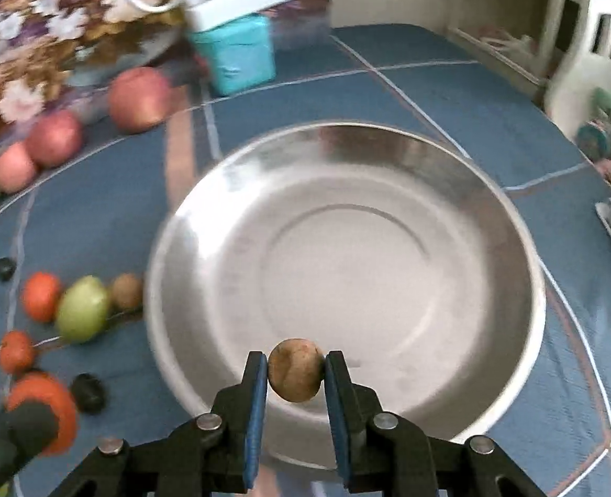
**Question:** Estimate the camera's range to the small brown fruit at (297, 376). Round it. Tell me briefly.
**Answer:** About 11 cm.

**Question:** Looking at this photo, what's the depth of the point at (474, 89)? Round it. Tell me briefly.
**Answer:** Roughly 32 cm.

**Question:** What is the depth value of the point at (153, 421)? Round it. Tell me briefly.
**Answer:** Approximately 16 cm.

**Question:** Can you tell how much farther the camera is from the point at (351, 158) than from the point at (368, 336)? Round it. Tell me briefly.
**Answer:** Around 6 cm deeper.

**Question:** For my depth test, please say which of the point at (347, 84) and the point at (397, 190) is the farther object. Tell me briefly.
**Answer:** The point at (347, 84) is the more distant one.

